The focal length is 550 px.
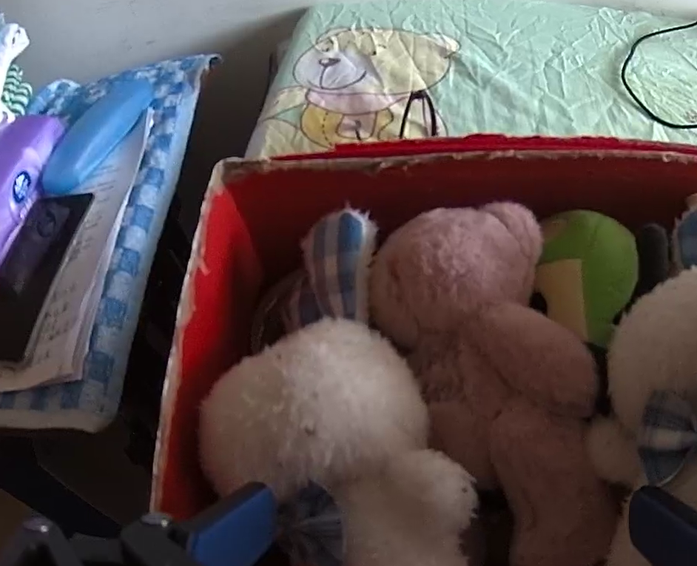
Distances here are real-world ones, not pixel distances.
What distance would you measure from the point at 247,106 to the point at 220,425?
63.5 centimetres

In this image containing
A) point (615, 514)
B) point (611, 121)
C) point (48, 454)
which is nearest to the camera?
point (615, 514)

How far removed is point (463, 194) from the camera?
0.227 meters

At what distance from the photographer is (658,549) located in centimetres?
9.7

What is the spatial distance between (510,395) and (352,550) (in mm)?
73

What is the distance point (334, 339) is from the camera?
173 mm

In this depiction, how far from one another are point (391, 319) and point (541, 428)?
6.8 centimetres

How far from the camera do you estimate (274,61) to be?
2.147 feet

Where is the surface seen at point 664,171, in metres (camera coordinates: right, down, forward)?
(0.134, -0.053, 0.208)

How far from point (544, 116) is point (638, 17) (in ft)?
0.840

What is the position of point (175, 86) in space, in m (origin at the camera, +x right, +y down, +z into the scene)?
(-0.187, -0.207, 0.534)

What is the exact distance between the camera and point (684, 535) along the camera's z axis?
86 millimetres

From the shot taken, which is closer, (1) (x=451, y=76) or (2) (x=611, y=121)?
(2) (x=611, y=121)

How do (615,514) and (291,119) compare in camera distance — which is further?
(291,119)

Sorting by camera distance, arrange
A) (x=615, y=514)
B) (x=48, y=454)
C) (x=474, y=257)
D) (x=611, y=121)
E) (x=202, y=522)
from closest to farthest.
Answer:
(x=202, y=522) → (x=615, y=514) → (x=474, y=257) → (x=611, y=121) → (x=48, y=454)

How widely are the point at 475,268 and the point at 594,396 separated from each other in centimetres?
6.0

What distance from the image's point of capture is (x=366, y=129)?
430 millimetres

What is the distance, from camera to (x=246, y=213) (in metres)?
0.249

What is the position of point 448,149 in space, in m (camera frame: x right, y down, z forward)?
(0.039, -0.055, 0.217)

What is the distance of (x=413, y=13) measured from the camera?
1.784ft

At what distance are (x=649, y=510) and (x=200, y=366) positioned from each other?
0.496 feet

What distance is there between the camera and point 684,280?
0.458ft

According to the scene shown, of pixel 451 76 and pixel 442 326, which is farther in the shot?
pixel 451 76
